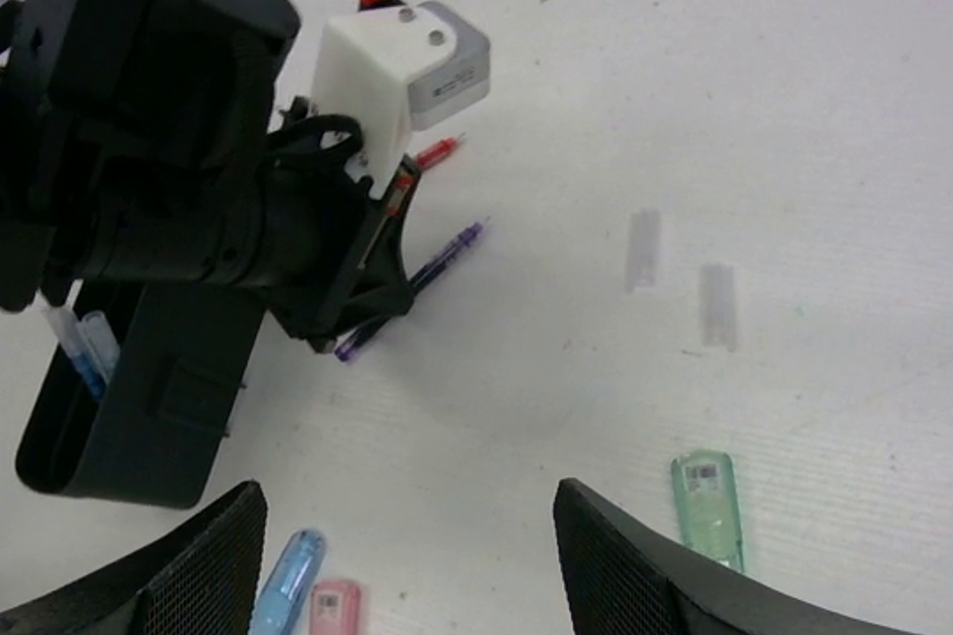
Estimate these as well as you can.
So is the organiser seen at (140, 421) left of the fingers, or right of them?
Should be left.
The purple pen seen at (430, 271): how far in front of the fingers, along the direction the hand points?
9 inches forward.
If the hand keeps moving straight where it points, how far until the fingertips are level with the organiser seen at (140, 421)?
About 6 inches, forward only.
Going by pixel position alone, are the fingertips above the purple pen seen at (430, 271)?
No.
